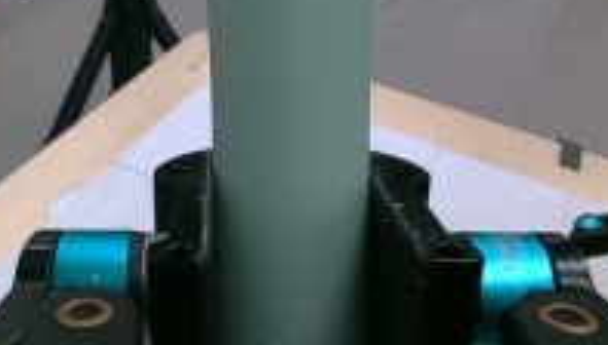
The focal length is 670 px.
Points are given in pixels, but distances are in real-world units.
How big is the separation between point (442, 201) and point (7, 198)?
0.397 m

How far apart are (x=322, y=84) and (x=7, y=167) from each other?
5.260ft

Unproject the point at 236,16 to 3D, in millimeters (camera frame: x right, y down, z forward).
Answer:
(-8, -18, 78)

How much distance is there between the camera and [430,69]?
7.062 feet

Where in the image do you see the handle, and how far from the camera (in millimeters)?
(291, 115), 77 millimeters

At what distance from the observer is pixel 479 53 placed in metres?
2.276

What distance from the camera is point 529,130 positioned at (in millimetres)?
1955

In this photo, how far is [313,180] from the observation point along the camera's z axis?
79mm

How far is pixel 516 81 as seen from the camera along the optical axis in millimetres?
2161

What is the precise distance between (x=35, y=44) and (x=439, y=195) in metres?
1.669

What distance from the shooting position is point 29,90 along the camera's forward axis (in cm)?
177.2

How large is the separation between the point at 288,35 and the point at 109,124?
0.640 metres

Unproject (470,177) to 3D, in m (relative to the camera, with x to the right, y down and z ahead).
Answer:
(0.157, 0.005, 0.668)

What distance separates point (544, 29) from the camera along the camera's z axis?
247.0 cm

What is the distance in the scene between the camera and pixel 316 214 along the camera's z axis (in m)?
0.079
